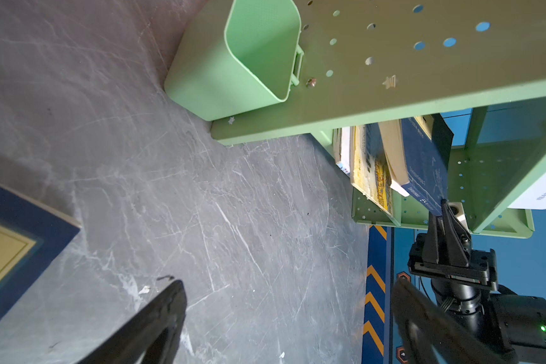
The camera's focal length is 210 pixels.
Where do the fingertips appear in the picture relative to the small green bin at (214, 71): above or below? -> below
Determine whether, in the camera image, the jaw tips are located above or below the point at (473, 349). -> above
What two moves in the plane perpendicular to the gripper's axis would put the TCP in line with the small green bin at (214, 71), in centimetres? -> left 5.2 centimetres and up 7.9 centimetres
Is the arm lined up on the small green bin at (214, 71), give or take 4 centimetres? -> no
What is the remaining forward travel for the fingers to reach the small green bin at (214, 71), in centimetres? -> 9.5 centimetres
